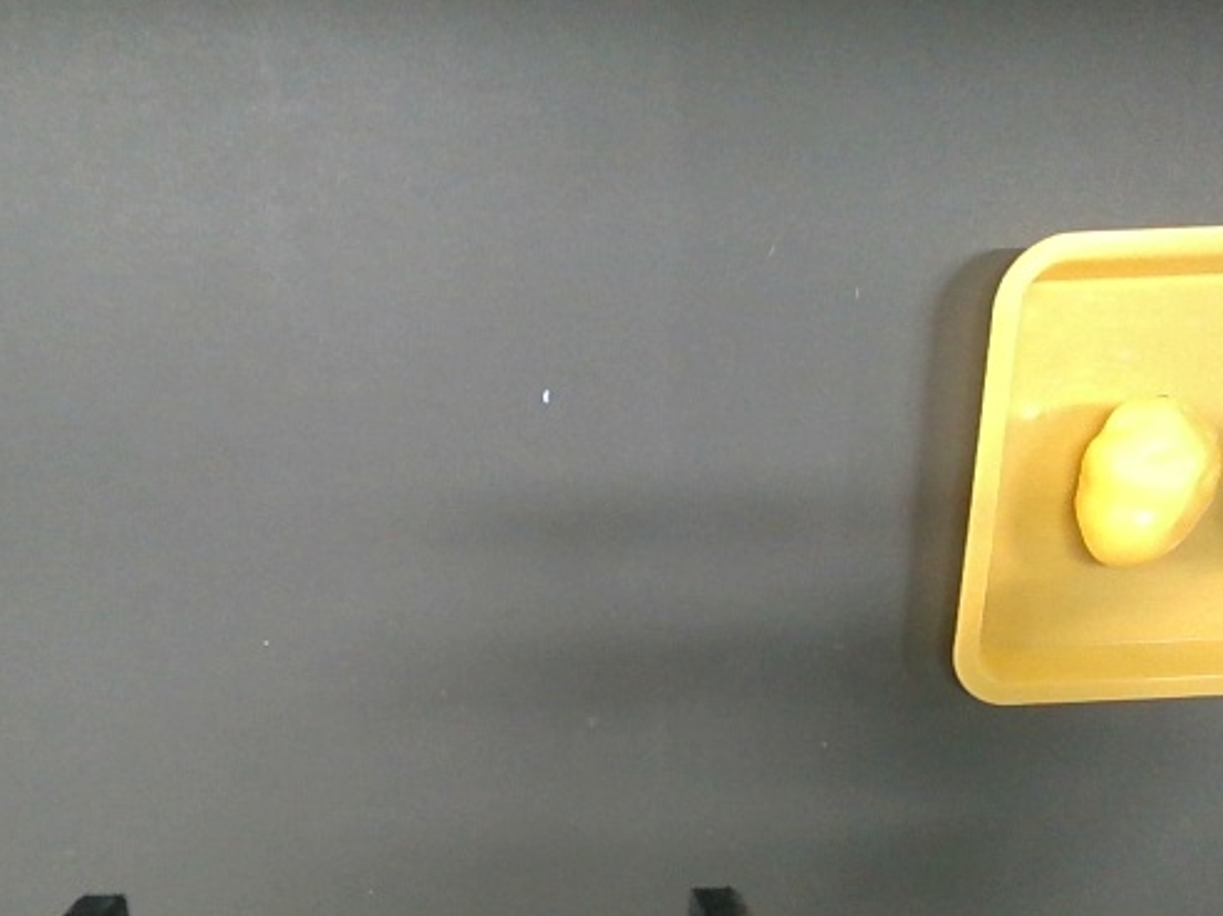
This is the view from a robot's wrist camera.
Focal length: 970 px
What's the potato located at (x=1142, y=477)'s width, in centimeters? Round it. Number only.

7

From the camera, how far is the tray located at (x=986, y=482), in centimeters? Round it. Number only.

53

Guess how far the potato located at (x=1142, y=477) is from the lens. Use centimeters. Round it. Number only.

50

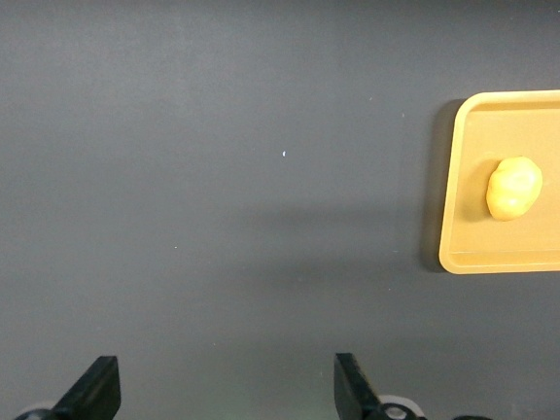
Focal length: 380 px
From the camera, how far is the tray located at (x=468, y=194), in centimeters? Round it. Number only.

57

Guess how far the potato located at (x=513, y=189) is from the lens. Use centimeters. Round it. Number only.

51

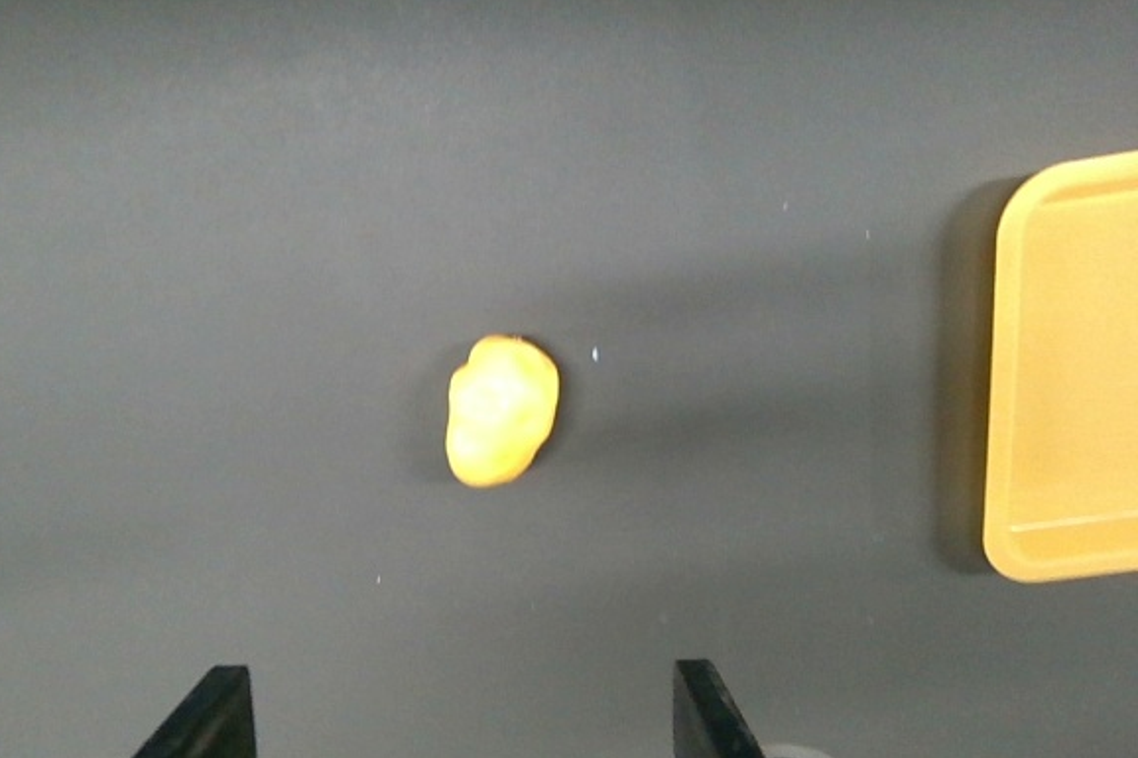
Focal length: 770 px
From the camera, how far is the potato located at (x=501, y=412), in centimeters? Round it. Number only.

44

